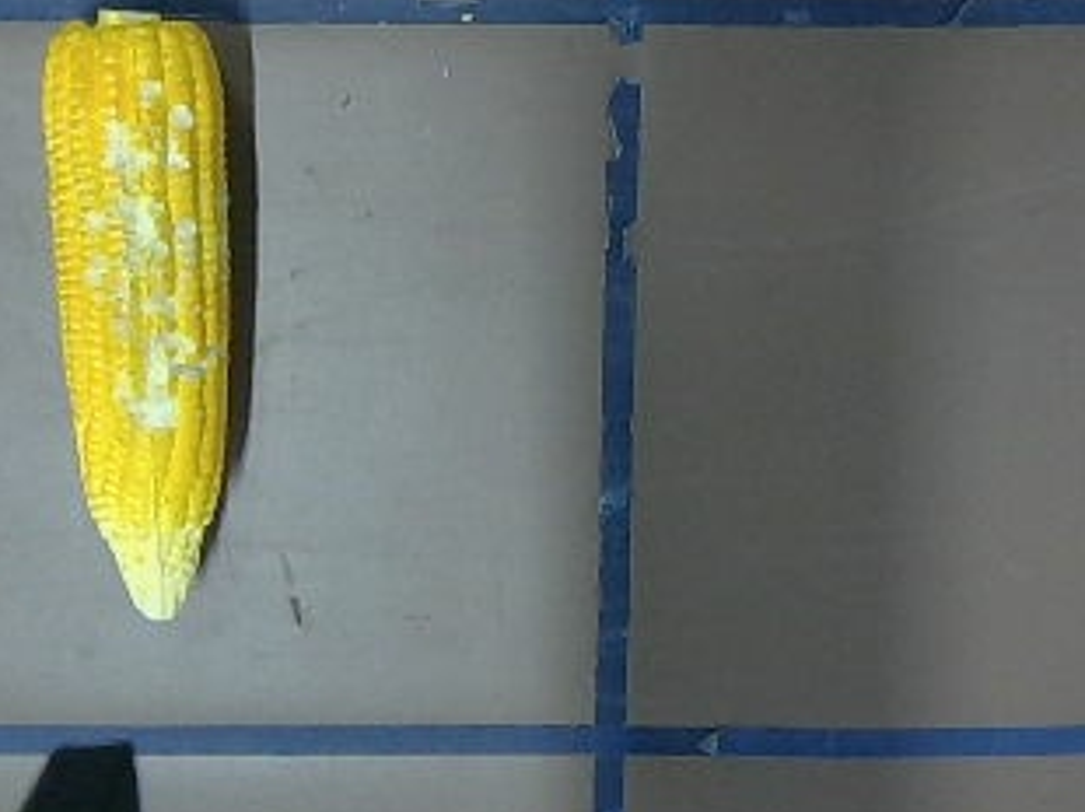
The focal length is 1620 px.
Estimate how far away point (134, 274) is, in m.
0.457
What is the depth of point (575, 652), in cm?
52.7
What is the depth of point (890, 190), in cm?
50.3
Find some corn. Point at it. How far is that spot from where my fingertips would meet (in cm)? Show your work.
Where the fingertips would meet: pixel (621, 777), depth ≈ 16.0 cm
Corn: pixel (131, 85), depth ≈ 44.9 cm
Forward = object depth - fingertip depth = 44.9 - 16.0 = 28.9 cm
Right of the fingertips ≈ -11.3 cm
Down from the fingertips ≈ -8.8 cm
Straight-line distance = √(forward² + right² + down²) = √(28.9² + (-11.3)² + (-8.8)²) = 32.3 cm
